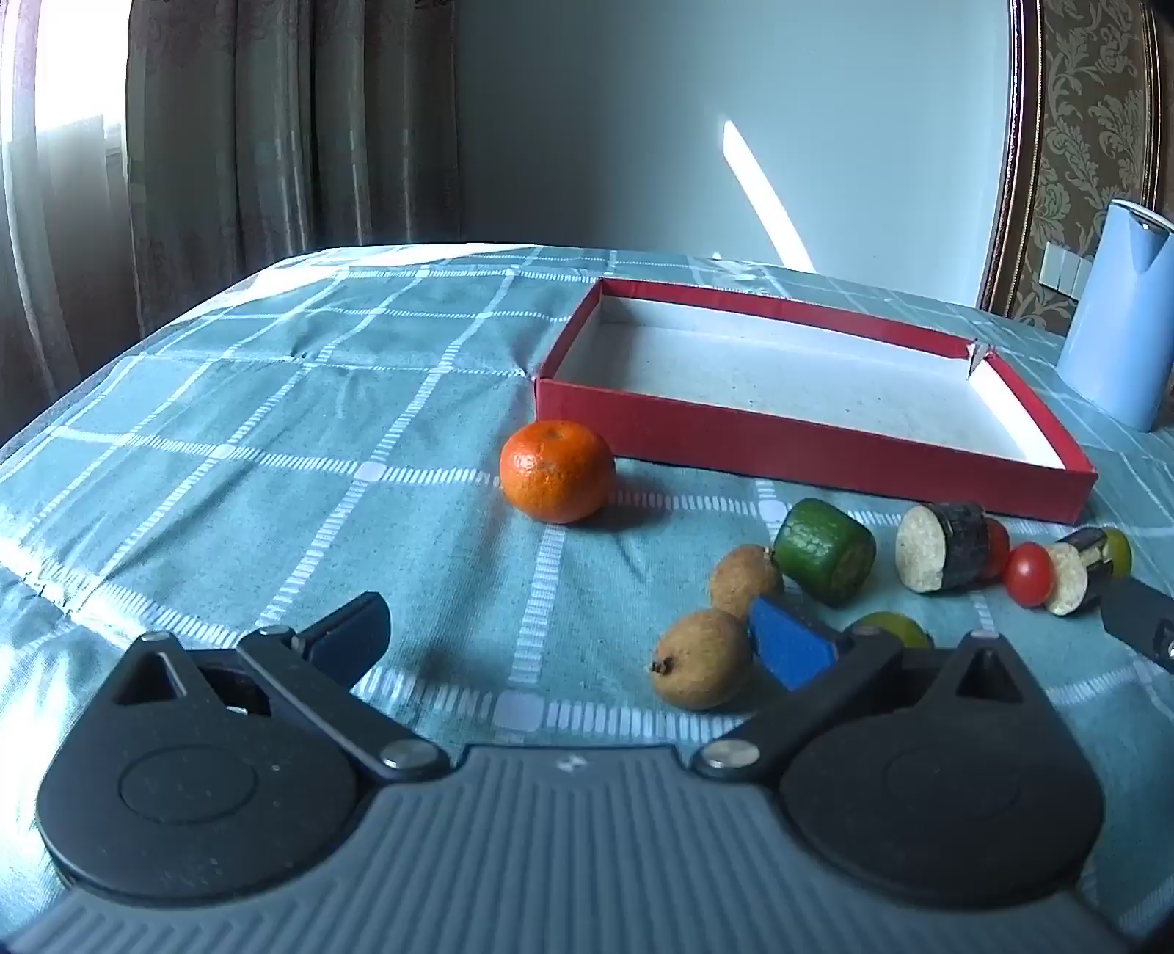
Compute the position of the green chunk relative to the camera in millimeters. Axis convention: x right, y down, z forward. (87, 29, 172)
